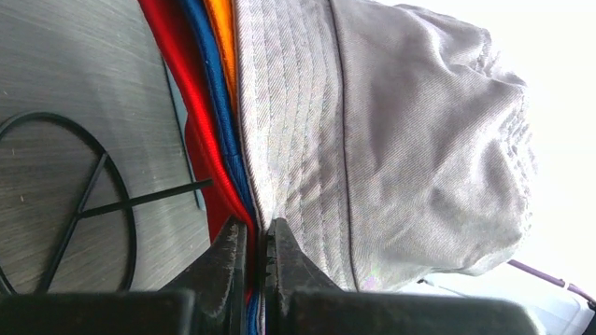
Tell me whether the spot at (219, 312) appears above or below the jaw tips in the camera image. below
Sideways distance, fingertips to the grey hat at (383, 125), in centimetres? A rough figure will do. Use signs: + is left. -6
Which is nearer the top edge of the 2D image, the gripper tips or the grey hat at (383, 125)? the grey hat at (383, 125)
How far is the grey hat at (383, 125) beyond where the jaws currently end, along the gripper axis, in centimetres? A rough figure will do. 5
